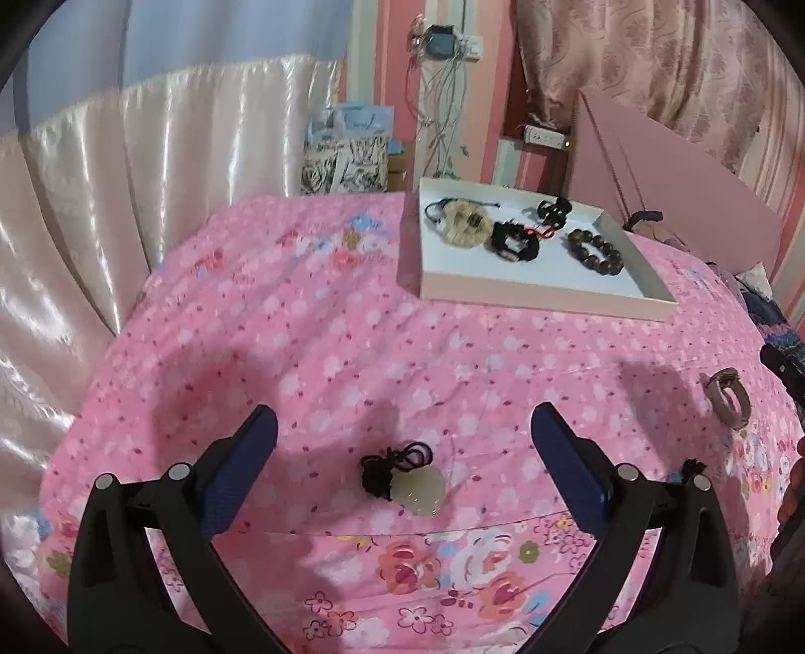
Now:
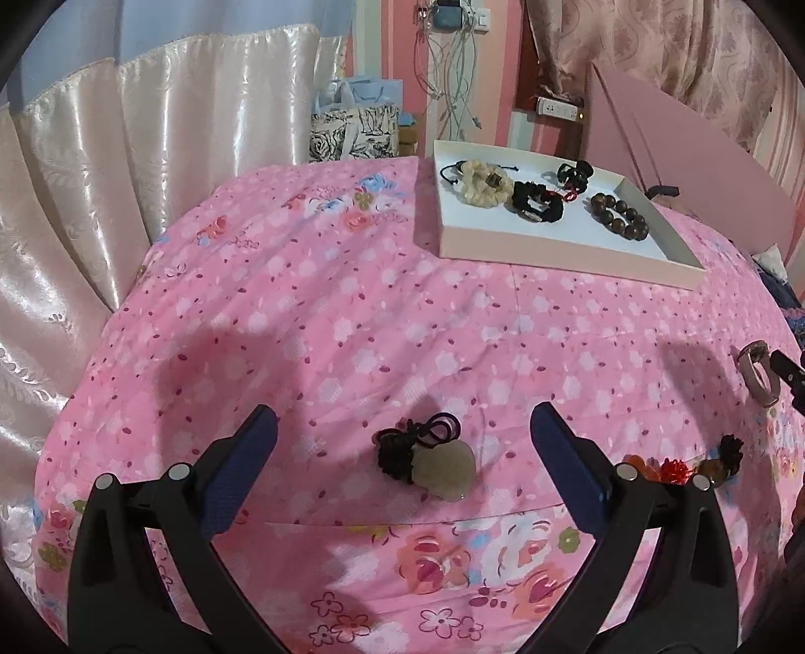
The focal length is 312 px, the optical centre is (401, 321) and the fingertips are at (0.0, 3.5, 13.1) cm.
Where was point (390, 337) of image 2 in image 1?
[373, 374]
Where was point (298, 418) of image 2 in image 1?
[292, 444]
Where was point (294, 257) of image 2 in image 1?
[287, 296]
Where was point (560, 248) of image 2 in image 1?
[533, 291]
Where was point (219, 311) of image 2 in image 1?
[220, 344]
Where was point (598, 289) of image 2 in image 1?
[567, 327]
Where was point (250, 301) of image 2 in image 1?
[249, 337]
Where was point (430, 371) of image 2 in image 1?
[408, 405]
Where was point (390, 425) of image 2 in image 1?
[372, 452]
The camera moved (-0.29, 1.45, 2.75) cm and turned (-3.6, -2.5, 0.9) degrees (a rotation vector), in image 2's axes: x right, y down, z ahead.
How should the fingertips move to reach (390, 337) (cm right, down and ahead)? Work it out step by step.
Same point in image 1: (373, 374)
Lens distortion: small
With the camera's turn undone = (373, 374) rotated by (3.6, 2.5, -0.9) degrees = (388, 354)
Shift in y = 354 - 337 = 17 px
Pixels from centre = 354 - 321 = 33 px
Depth = (focal length * move down - pixels from centre * move ahead) / shift = (312 * 1.45 - 33 * 2.75) / 17 = (452.4 - 90.75) / 17 = 361.65 / 17 = 21.3 cm
Right of the camera = (x - centre x) * depth / focal length = (390 - 401) * 21.3 / 312 = -0.8 cm
Down from the camera = (y - centre y) * depth / focal length = (337 - 321) * 21.3 / 312 = 1.1 cm
Offset = (right, down, depth) - fingertips = (-0.8, 1.1, 21.3) - (0.0, 3.5, 13.1) = (-0.8, -2.4, 8.2) cm
Between the fingers? no
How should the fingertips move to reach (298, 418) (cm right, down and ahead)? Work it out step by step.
Same point in image 1: (292, 444)
Lens distortion: too large to triangulate
Depth ~ 16.2 cm
Right of the camera ~ -5.8 cm
Down from the camera ~ 5.5 cm
Offset = (right, down, depth) - fingertips = (-5.8, 5.5, 16.2) - (0.0, 3.5, 13.1) = (-5.8, 2.0, 3.1) cm
Between the fingers? no
